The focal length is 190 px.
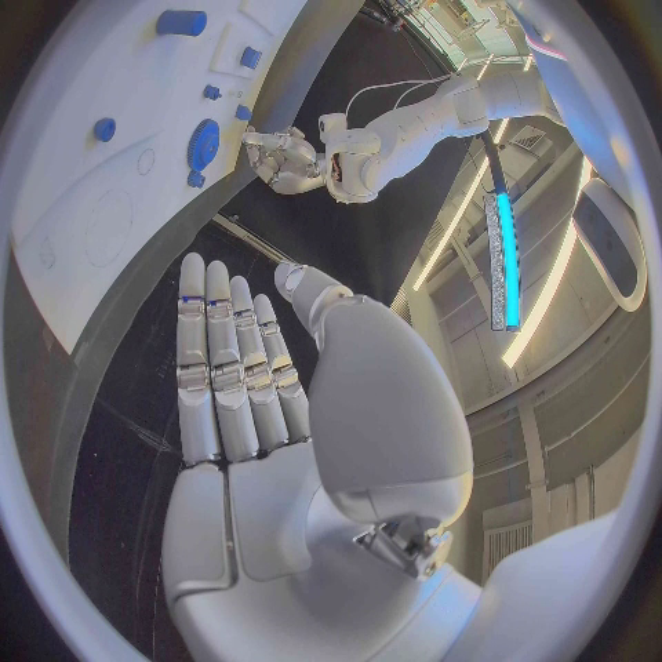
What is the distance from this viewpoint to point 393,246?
1.252 metres

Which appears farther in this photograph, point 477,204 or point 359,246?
point 477,204

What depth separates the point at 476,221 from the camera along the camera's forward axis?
90.57 inches

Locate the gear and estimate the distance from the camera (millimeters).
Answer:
(204, 145), 166 millimeters

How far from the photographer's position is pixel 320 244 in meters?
1.161

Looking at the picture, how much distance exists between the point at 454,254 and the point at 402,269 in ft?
6.756

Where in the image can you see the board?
(83, 207)

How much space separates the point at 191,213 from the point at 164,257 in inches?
3.10

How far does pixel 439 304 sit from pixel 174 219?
3206 millimetres

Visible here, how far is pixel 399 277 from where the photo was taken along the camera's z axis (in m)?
1.403

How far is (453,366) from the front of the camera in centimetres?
229.9

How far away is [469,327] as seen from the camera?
2271mm

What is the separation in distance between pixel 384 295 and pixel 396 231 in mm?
436

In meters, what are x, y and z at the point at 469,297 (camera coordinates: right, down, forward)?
(2.200, -0.401, 2.299)

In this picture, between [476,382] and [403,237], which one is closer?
[403,237]

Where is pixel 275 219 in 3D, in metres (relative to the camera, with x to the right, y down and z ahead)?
(-0.291, -0.526, 1.014)

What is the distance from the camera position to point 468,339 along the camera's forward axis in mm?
2262

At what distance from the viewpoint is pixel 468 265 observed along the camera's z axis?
2029 millimetres

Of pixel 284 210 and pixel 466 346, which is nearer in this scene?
pixel 284 210
